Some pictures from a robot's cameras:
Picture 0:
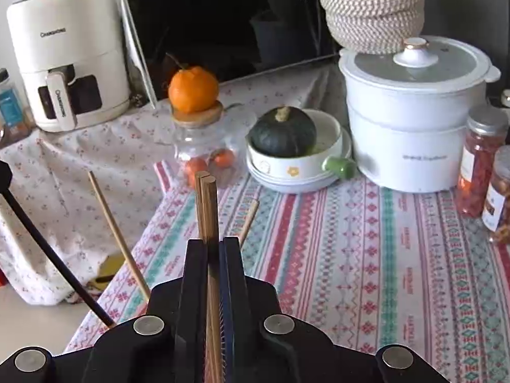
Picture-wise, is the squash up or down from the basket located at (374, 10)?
down

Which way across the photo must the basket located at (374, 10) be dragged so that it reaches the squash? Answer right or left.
left

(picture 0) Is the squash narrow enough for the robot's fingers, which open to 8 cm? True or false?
false

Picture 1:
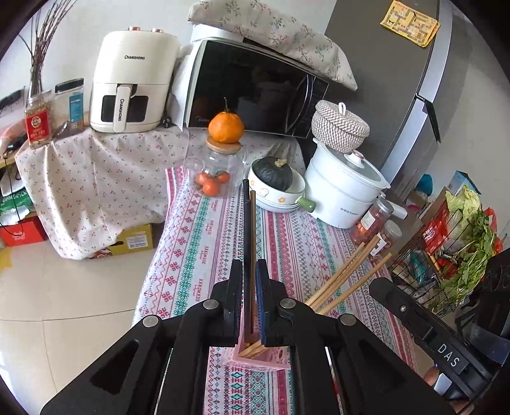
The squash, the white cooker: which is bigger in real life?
the white cooker

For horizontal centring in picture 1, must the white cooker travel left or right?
left

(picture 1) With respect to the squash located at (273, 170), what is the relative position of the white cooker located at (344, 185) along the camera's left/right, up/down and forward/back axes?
right 17.4 cm, then down 3.2 cm, then back 1.9 cm

